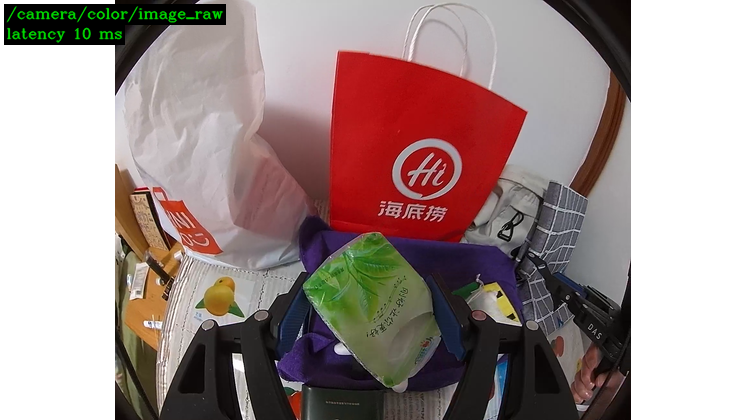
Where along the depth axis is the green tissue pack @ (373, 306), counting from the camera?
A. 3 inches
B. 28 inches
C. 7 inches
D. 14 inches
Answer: A. 3 inches
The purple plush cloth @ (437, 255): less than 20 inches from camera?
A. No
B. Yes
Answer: B. Yes
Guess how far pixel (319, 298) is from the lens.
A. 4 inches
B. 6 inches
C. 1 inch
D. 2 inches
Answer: A. 4 inches
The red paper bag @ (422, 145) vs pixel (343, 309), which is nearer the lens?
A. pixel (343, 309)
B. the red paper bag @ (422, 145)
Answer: A. pixel (343, 309)
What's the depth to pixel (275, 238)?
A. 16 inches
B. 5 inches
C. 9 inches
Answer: C. 9 inches
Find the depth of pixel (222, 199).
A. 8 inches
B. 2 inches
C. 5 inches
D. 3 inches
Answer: C. 5 inches
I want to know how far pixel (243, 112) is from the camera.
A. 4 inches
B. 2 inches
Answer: A. 4 inches
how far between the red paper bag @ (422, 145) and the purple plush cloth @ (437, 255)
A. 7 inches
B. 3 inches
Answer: A. 7 inches
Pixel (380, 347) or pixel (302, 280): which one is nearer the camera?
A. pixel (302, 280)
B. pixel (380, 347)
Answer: B. pixel (380, 347)
